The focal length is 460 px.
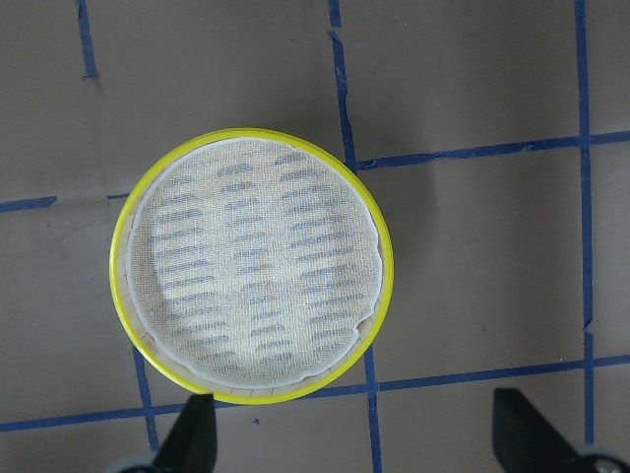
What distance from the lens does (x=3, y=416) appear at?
0.501m

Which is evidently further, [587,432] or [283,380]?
[587,432]

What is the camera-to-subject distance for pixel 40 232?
0.470 meters

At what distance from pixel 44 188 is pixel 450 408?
48.6 cm

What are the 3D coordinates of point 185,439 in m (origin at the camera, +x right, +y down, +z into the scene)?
(-0.034, 0.052, 0.117)

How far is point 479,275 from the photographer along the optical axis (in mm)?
479

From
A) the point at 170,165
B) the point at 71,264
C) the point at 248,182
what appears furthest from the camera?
the point at 71,264

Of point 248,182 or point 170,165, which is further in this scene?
point 248,182

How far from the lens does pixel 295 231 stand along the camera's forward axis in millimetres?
388

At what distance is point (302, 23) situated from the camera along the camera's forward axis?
441 millimetres

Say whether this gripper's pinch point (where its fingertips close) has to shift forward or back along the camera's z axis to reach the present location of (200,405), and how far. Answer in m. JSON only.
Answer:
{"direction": "back", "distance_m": 0.025}

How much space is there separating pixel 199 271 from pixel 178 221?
4.6 cm

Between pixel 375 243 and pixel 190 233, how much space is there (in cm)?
15.5

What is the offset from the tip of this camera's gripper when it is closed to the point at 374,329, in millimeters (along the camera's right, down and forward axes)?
(33, 15, 199)

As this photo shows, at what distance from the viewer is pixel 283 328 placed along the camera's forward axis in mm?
400

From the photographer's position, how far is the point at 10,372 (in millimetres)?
493

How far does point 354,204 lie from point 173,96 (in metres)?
0.219

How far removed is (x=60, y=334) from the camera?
1.598 ft

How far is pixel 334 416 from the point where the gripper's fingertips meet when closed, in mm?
370

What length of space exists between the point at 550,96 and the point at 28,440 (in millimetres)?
665

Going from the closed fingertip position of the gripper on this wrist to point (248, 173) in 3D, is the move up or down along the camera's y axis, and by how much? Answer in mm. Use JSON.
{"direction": "up", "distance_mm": 109}

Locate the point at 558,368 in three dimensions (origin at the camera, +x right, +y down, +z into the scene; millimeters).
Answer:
(262, 143, 496)

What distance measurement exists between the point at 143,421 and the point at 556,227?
0.488m

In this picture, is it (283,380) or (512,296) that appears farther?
(512,296)

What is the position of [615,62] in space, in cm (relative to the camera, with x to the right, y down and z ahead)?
(29.4, -17.1, 44.8)

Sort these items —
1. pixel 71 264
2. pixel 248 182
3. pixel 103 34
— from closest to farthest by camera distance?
pixel 248 182, pixel 103 34, pixel 71 264

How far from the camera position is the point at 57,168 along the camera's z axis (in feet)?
1.512
